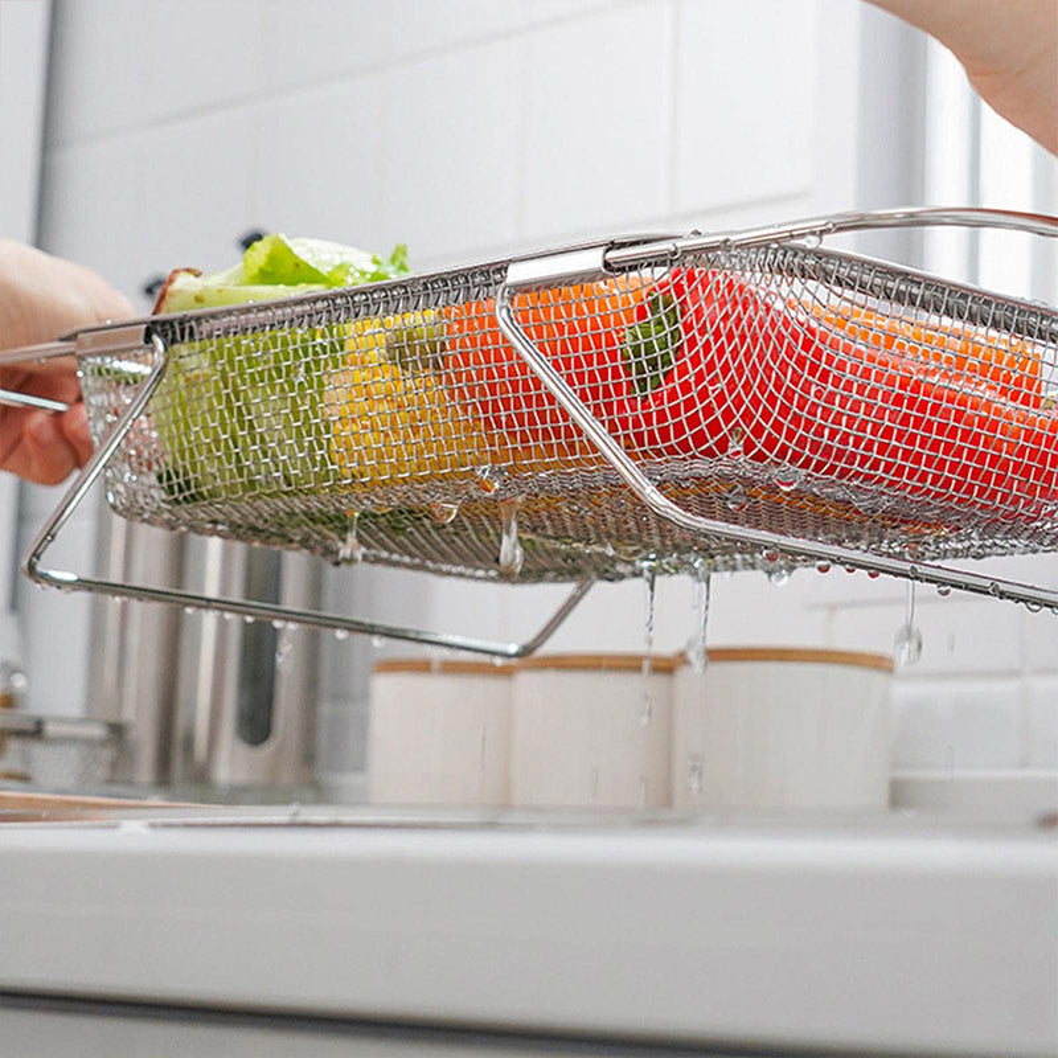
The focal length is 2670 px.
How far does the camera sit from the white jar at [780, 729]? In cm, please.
It's roughly 131.8 cm from the lens.
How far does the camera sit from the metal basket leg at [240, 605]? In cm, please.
It's roughly 97.0 cm from the lens.
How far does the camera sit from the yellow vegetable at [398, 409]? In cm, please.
It's roughly 87.2 cm from the lens.
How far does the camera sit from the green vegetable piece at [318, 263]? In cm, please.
It's roughly 95.5 cm from the lens.
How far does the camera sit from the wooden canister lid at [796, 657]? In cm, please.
It's roughly 131.6 cm from the lens.
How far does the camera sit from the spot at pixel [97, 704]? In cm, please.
It's roughly 173.0 cm from the lens.
